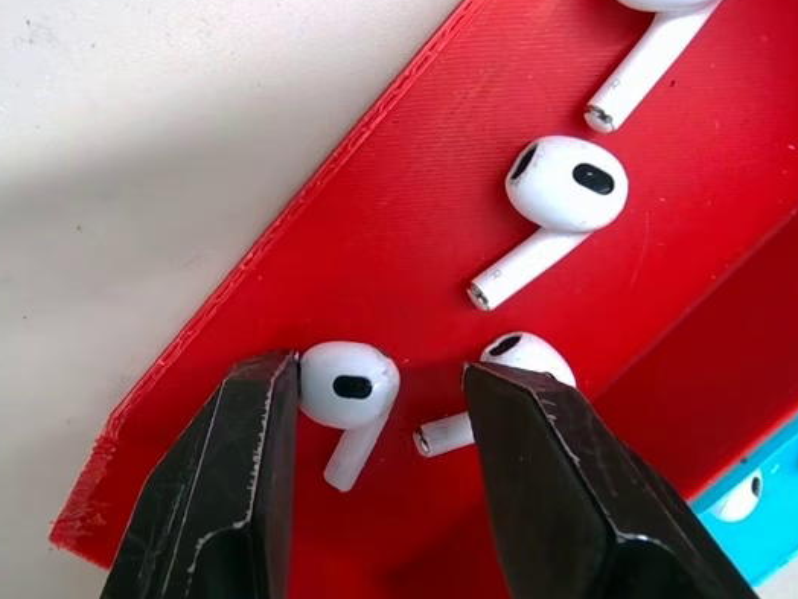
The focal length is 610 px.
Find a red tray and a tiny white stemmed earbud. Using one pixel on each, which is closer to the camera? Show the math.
Red tray: at (690, 316), depth ≈ 11.3 cm
Tiny white stemmed earbud: at (565, 182), depth ≈ 9.0 cm
Depths: 9.0 < 11.3
Closer: tiny white stemmed earbud
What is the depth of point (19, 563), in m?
0.119
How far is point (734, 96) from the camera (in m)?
0.099
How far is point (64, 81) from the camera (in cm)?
9.0
